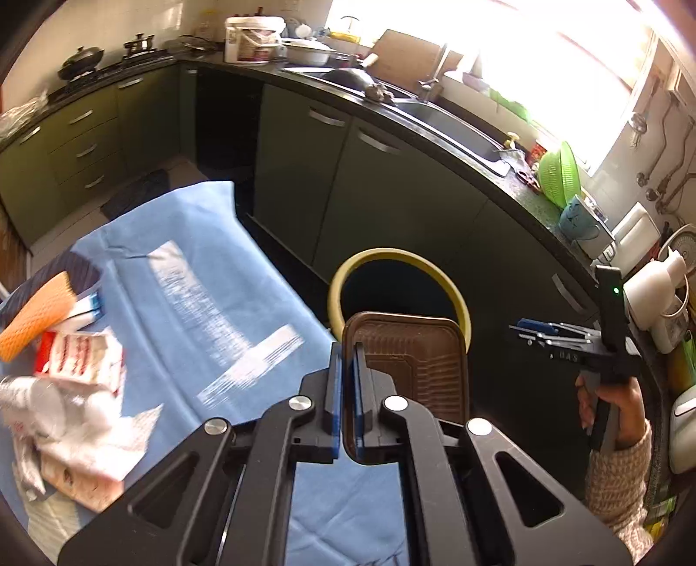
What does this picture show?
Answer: A gripper holds a brown plastic tray in front of a yellow-rimmed bin in a kitchen, beside a surface covered in blue cloth with a pile of assorted items on it.
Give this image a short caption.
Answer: Gripper holding a brown tray in a kitchen
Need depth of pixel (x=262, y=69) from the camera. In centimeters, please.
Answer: Around 67.1 cm.
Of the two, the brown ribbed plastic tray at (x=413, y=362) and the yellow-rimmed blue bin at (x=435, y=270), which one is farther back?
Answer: The yellow-rimmed blue bin.
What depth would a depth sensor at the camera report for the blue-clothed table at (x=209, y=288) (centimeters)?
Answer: Around 27.0 cm.
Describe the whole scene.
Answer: A dark gripper holds a brown ribbed plastic tray near a round bin with a yellow rim, and a blue cloth with packaging and other items piled on it lies to the left. Behind are dark green cabinets and a counter with a stove, a sink and various kitchen items under a bright window. On the right, a hand at the end of a knitted sleeve holds another dark gripper-like device.
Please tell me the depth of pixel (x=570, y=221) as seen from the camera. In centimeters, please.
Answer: Around 44.5 cm.
